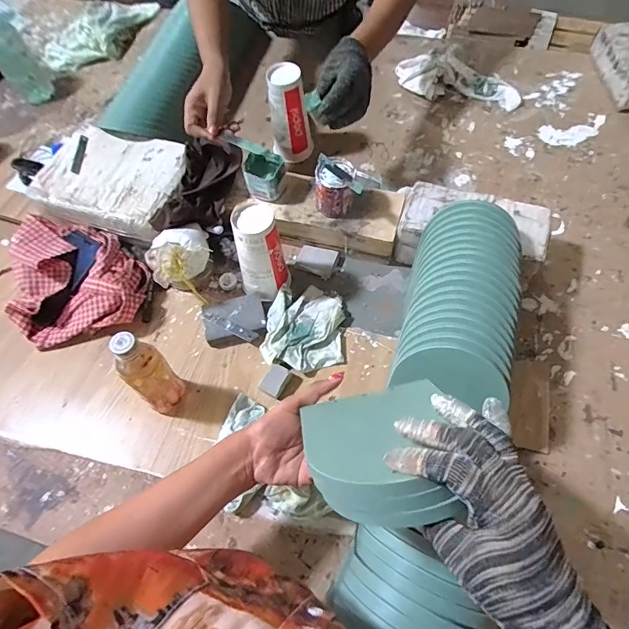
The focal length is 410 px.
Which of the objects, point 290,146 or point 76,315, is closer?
point 76,315

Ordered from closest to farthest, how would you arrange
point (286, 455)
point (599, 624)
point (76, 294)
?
1. point (599, 624)
2. point (286, 455)
3. point (76, 294)

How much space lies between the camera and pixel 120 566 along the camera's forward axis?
0.24 m

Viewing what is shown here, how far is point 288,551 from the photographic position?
1.737ft

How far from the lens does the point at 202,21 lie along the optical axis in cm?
71.5

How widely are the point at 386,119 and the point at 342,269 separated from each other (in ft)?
1.35

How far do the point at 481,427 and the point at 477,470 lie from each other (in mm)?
46

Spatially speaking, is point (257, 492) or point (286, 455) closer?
point (286, 455)

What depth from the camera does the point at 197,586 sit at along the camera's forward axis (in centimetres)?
26.0

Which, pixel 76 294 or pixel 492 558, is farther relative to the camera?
pixel 76 294

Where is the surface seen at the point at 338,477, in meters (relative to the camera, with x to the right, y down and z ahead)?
(0.018, 0.121, 0.308)

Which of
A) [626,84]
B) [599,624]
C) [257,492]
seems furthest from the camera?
[626,84]

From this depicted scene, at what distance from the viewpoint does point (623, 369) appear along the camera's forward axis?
63.3 cm

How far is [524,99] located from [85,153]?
0.92m

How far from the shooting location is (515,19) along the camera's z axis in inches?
70.81

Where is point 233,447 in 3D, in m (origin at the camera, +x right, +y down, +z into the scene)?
(-0.087, 0.142, 0.442)

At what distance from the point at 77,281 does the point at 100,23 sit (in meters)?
0.69

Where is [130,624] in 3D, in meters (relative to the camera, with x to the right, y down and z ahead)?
(-0.096, 0.162, 0.217)

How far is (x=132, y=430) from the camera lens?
0.62 metres

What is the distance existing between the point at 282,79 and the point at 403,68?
0.39m

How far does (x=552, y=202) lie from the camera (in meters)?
0.80

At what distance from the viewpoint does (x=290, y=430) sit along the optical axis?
449mm

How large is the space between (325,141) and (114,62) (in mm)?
583
